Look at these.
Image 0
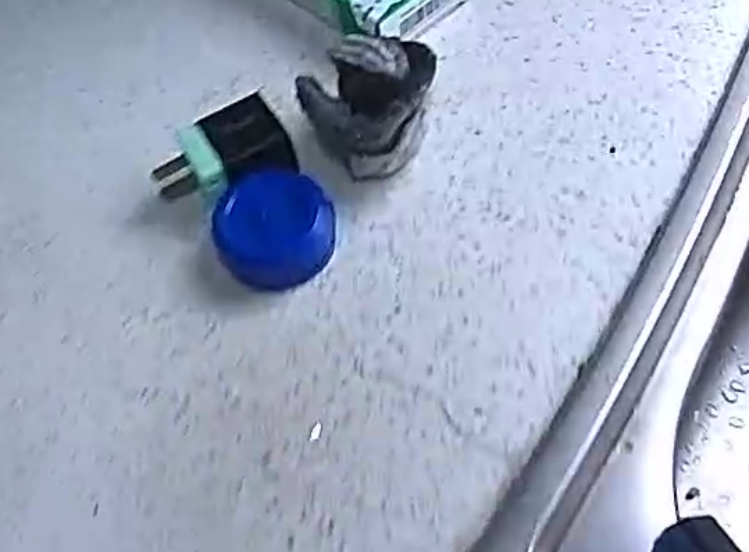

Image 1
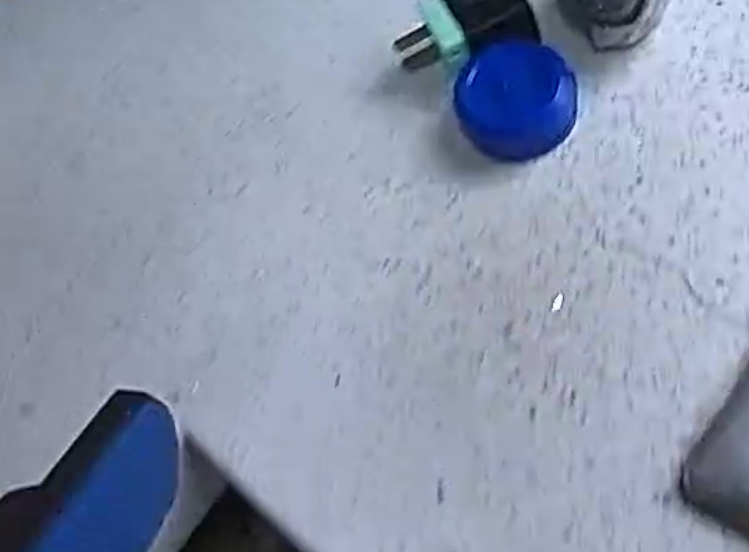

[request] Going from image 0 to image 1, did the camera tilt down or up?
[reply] down
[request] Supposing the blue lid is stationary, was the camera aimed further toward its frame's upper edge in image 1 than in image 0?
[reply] no
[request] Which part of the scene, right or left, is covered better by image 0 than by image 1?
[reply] right
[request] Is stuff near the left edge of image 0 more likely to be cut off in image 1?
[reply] no
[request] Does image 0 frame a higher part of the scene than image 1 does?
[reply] yes
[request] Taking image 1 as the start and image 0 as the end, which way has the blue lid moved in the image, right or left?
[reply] left
